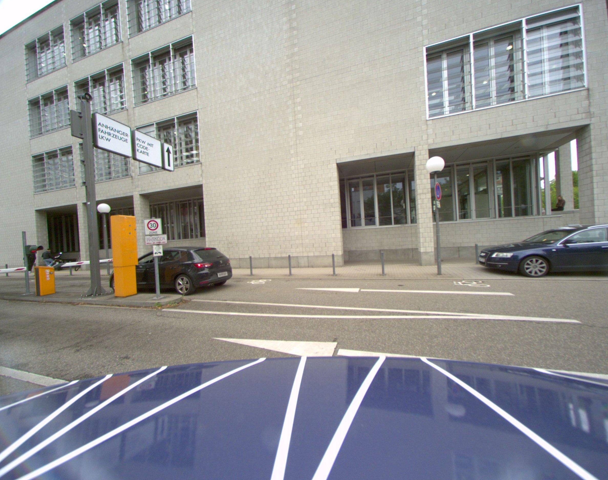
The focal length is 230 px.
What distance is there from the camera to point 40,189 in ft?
59.4

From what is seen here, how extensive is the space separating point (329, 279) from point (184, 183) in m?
10.3

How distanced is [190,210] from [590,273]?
20958 millimetres

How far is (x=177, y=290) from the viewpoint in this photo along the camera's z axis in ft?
22.3

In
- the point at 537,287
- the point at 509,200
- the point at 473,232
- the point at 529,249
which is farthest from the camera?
the point at 509,200

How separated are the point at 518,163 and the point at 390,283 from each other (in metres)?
11.0

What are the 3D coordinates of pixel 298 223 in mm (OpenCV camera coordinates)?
(-254, -774, 11208)

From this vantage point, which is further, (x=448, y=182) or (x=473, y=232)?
(x=448, y=182)

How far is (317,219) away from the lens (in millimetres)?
10905

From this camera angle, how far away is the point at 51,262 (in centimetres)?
1755

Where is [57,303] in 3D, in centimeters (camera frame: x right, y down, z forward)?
(-709, 182, 671)

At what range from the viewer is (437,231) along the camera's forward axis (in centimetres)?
1163

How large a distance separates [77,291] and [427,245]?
556 inches

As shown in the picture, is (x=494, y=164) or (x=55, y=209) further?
(x=55, y=209)

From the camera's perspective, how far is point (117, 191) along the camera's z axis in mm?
14990

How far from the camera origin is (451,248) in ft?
37.6

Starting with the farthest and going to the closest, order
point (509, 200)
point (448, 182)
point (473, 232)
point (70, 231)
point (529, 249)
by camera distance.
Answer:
point (70, 231)
point (448, 182)
point (509, 200)
point (473, 232)
point (529, 249)

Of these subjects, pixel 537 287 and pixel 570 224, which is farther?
pixel 570 224

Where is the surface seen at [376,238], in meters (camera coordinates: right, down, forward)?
(3.92, -0.10, 12.57)

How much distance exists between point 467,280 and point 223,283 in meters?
7.67

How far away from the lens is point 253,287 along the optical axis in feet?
27.5

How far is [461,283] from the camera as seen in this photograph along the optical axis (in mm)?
7124

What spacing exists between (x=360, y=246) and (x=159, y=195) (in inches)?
504
